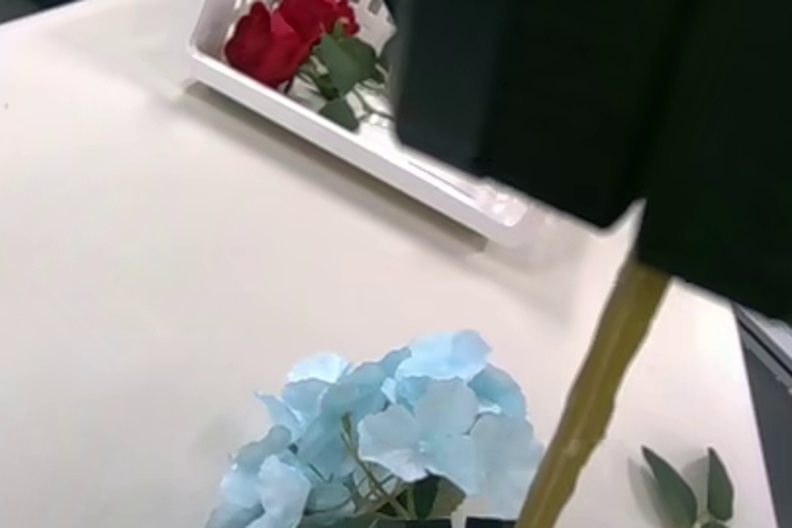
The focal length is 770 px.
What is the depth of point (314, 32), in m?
0.74
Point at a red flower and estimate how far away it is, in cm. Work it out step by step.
Pixel: (261, 46)
Edges: (236, 29), (300, 64)
Span in pixels = sqrt((300 - 236)**2 + (64 - 29)**2) = 73 px
Actual span ~ 6.5 cm
Distance from the camera = focal length * actual span / span in pixels = 770 * 6.5 / 73 = 68.6 cm
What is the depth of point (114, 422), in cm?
39.3
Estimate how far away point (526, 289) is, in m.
0.67
